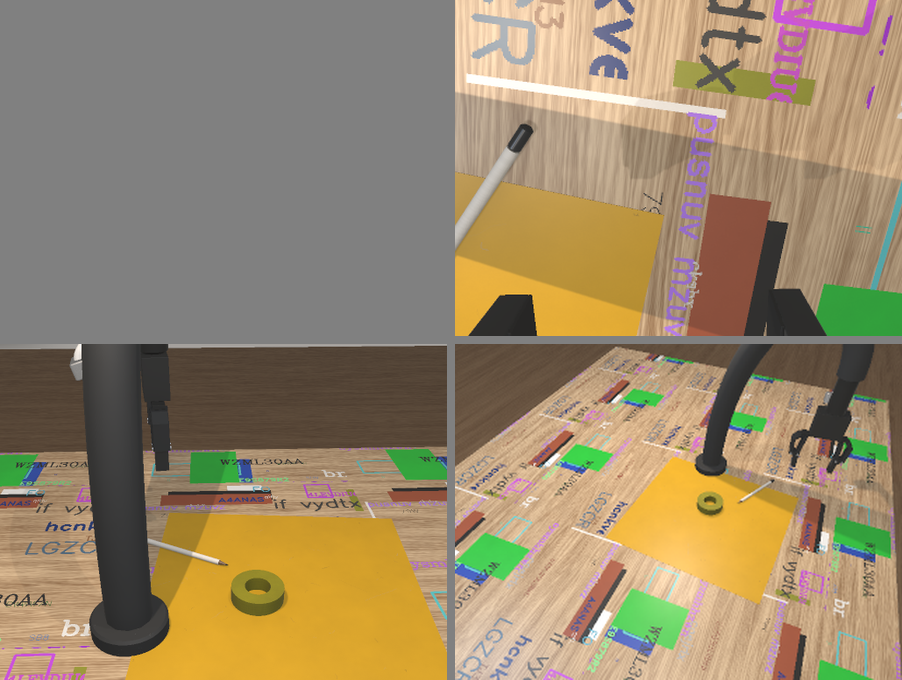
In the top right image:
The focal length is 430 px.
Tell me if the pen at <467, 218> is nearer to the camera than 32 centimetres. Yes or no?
yes
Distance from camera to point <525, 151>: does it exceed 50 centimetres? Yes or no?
no
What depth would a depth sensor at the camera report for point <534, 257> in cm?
24.9 centimetres
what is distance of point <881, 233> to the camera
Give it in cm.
23.9 centimetres
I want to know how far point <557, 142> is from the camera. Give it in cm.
22.8 centimetres
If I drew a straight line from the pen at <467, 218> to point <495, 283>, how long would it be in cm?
4.5 centimetres
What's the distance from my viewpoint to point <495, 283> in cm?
25.5 centimetres
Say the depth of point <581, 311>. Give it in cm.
25.9 centimetres
